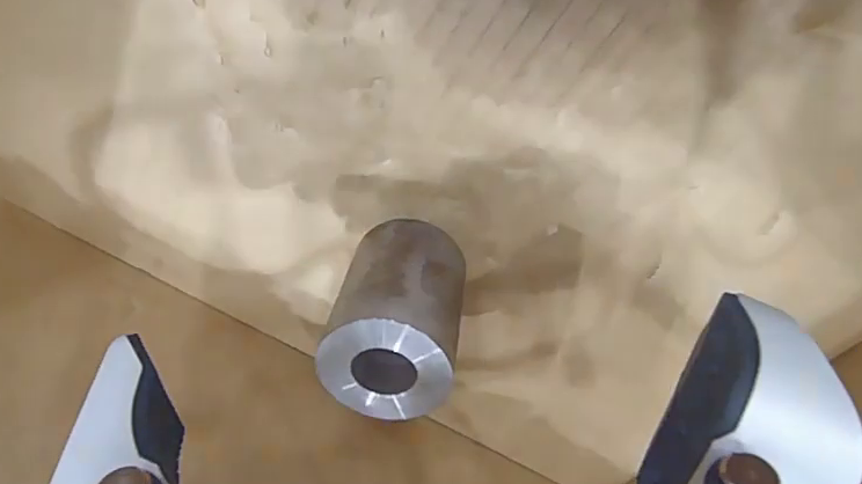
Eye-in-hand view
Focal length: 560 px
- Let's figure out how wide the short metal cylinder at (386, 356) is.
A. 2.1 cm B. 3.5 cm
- B.
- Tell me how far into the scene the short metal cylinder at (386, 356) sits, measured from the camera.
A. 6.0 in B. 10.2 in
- A.
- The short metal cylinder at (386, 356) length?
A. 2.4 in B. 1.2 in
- A.
